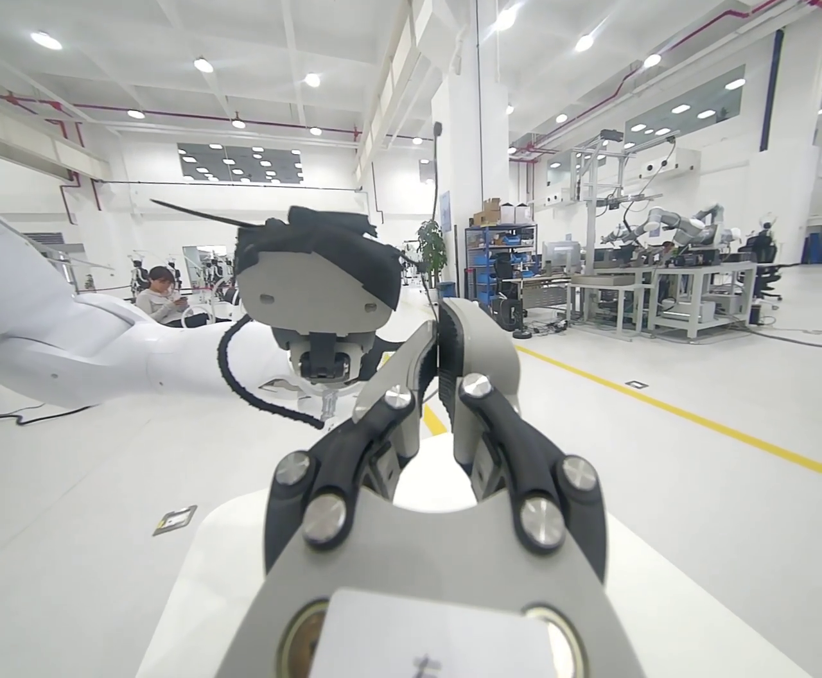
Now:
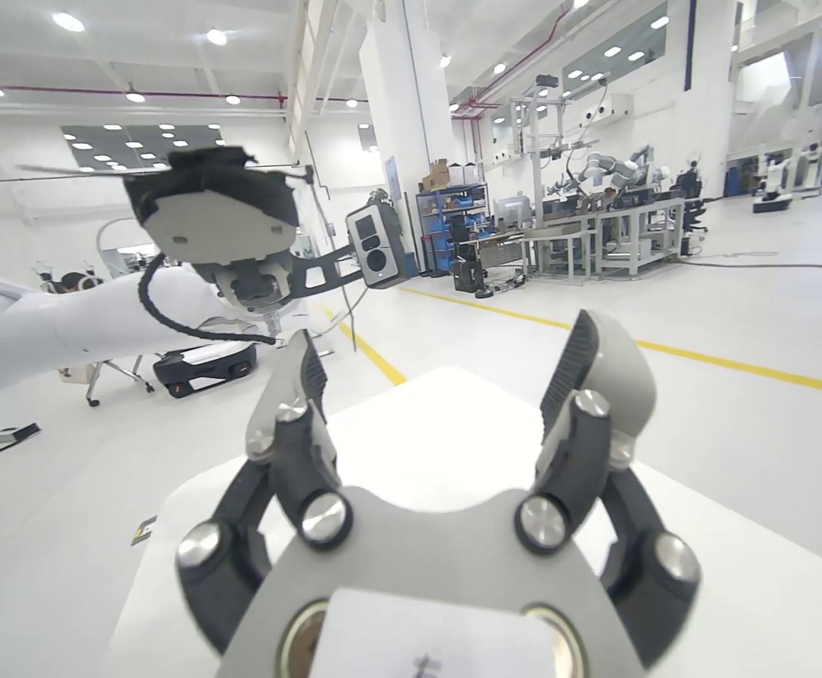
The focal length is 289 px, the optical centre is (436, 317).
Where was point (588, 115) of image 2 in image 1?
[649, 167]
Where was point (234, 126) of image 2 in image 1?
[312, 153]
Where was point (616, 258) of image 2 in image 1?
[673, 317]
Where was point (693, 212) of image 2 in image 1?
[765, 278]
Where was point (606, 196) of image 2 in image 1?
[665, 250]
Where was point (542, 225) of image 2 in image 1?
[592, 273]
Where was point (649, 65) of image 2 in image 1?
[721, 124]
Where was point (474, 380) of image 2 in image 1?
hidden
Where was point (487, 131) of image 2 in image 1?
[541, 174]
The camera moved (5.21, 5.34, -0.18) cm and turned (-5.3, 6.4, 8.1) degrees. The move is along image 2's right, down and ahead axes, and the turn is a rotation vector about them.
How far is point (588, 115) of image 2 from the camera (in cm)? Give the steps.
In image 1: (649, 167)
Lens distortion: small
With the camera's turn undone = (649, 167) rotated by (5.3, -6.4, -8.1) degrees = (589, 117)
Parallax in y = 117 - 115 = 2 px, too small to triangulate
Depth by eye ≈ 507.6 cm
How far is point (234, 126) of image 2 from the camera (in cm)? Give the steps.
In image 1: (312, 153)
Lens distortion: small
With the camera's turn undone = (312, 153) rotated by (5.3, -6.4, -8.1) degrees = (235, 128)
Parallax in y = 128 - 126 = 2 px, too small to triangulate
Depth by eye ≈ 616.1 cm
